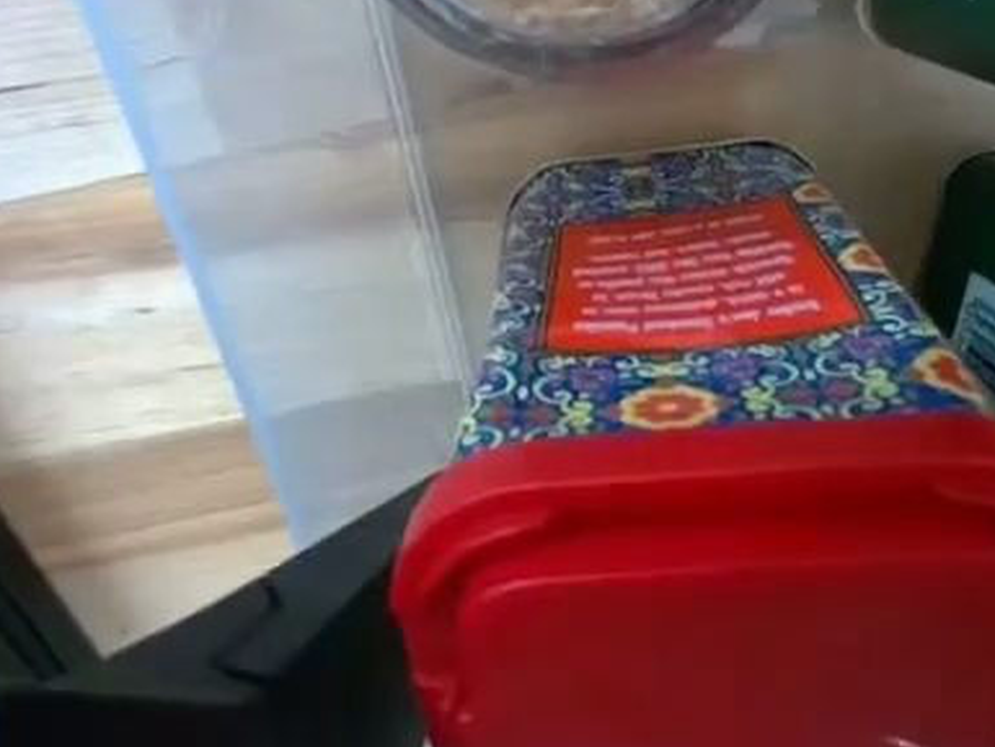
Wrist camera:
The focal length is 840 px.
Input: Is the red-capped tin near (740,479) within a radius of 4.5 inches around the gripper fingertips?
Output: Yes.
